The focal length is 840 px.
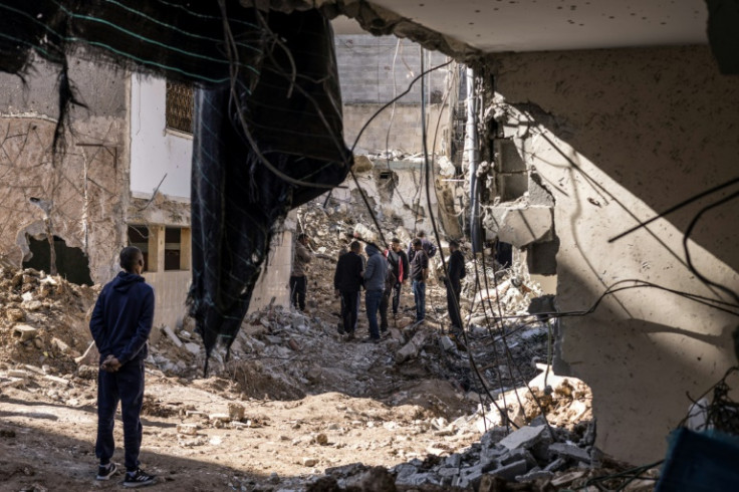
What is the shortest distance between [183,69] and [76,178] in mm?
7456

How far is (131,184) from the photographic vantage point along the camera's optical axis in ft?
36.0

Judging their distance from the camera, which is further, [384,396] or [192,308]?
[384,396]

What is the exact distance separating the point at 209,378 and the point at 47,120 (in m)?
3.75

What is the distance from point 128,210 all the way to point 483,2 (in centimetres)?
776

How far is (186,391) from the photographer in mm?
9797

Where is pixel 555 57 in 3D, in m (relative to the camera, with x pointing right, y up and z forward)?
(1.19, 1.20, 5.37)

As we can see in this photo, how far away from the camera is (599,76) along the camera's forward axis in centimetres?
529

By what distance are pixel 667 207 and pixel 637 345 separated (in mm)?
888

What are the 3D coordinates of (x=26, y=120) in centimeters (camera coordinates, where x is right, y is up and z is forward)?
(-418, 152, 1023)

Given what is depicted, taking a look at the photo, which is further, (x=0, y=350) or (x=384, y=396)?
(x=384, y=396)

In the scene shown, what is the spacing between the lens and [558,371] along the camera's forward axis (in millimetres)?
5559

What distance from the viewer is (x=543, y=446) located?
239 inches

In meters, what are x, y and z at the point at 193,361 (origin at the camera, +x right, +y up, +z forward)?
(-2.39, -1.57, 11.38)

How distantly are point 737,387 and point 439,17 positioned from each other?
2771 mm

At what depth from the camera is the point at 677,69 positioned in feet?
16.8

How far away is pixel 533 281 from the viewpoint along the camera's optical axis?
17562 millimetres

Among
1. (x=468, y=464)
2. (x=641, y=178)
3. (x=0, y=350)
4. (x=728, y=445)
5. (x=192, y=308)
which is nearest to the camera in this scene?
(x=728, y=445)

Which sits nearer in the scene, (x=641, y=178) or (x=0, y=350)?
(x=641, y=178)

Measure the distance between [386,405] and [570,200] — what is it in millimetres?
5380

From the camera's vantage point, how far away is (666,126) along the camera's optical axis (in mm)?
5152

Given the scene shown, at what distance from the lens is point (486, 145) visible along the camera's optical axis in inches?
238

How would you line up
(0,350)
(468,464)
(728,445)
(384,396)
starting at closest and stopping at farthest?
(728,445) → (468,464) → (0,350) → (384,396)
